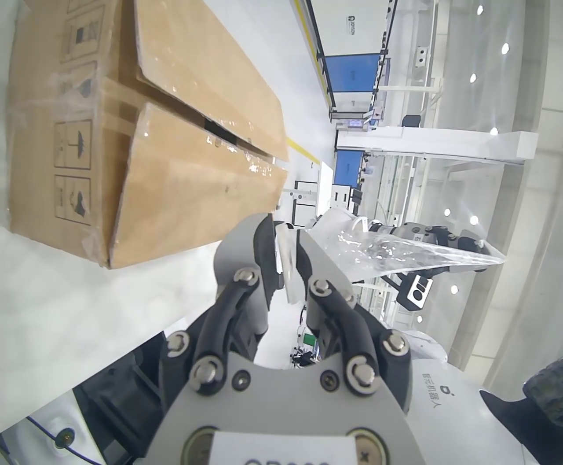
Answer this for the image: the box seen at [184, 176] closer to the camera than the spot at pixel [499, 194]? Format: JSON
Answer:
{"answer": true}
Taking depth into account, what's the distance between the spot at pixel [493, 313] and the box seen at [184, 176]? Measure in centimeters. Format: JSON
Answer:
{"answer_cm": 758.0}
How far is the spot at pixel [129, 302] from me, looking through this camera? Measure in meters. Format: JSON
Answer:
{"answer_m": 0.336}
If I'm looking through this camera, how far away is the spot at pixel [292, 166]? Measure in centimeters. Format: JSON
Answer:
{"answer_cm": 298.6}
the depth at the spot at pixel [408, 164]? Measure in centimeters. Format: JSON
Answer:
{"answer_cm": 667.1}
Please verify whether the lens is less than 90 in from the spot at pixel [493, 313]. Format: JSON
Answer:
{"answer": false}
